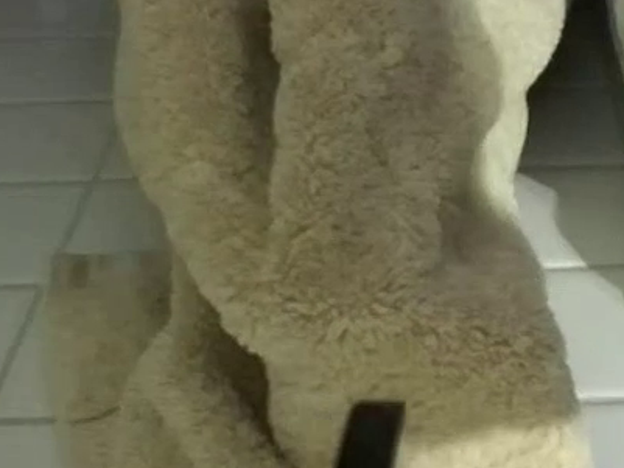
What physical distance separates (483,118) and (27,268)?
0.626ft

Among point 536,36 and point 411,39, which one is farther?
point 536,36

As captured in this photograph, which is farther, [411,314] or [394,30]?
[394,30]

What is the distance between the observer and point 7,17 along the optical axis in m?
0.641

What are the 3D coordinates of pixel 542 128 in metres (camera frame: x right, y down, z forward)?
(0.101, -0.047, 0.498)

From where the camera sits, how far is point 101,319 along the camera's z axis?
380 mm

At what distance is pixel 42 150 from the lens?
0.513m

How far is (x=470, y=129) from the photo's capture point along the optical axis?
31.8 centimetres

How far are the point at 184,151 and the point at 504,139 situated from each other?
12.2 centimetres

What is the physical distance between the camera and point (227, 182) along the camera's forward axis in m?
0.287

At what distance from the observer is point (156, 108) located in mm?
316

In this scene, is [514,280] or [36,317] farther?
[36,317]

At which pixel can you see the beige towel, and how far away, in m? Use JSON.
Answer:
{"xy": [396, 114], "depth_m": 0.294}

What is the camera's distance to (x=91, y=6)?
0.647m

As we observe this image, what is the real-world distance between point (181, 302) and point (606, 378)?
0.450 ft

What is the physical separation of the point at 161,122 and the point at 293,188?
0.193 feet

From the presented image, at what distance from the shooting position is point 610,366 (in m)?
0.359

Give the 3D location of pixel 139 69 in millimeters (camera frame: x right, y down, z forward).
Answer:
(-46, -45, 334)
